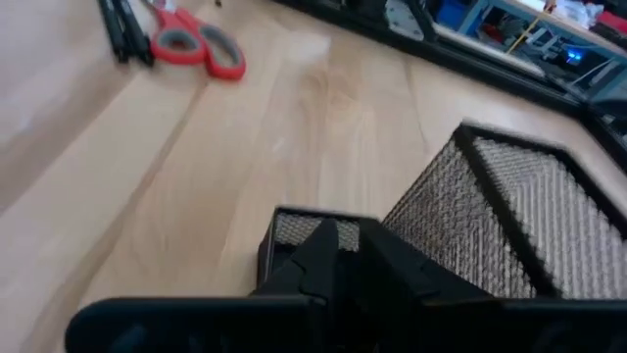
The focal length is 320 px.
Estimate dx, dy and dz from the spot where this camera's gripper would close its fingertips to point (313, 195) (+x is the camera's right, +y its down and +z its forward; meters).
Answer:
(-0.012, -0.007, 0.088)

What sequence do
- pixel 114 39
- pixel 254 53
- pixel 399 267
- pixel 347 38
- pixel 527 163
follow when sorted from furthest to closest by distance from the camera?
pixel 347 38 > pixel 254 53 > pixel 114 39 > pixel 527 163 > pixel 399 267

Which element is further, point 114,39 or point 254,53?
point 254,53

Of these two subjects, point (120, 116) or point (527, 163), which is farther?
point (120, 116)

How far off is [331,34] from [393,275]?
35.2cm

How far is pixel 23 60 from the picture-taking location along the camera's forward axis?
0.629 ft

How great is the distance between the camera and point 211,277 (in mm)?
144

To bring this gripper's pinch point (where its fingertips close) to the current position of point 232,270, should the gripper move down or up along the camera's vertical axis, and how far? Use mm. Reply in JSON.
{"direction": "down", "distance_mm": 26}

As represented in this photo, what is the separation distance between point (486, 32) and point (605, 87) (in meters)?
1.264

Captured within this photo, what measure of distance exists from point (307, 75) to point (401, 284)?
25.5 cm

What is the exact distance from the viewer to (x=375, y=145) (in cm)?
25.3

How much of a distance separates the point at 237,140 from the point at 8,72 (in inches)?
5.28

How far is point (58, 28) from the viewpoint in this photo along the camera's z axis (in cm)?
22.0

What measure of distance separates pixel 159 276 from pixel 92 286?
24mm

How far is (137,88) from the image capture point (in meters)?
0.208

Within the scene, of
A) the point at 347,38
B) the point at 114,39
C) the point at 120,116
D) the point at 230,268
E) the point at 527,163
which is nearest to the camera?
the point at 527,163

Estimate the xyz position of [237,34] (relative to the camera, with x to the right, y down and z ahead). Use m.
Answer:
(-0.073, -0.133, 0.297)

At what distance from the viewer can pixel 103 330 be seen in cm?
3.5

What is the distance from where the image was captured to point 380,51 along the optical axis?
0.382 meters

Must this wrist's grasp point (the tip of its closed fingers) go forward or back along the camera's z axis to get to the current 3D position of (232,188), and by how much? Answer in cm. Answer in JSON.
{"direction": "forward", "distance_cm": 7.2}

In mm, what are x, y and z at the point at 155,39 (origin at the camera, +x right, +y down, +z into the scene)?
(-118, -101, 233)

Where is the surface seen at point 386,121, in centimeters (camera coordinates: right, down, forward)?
(6.4, -4.9, 28.2)

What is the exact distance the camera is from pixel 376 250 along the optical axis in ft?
0.258

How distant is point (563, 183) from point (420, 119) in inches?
7.85

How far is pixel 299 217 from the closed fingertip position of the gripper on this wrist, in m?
0.017

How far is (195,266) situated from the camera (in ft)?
0.478

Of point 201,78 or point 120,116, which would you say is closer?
point 120,116
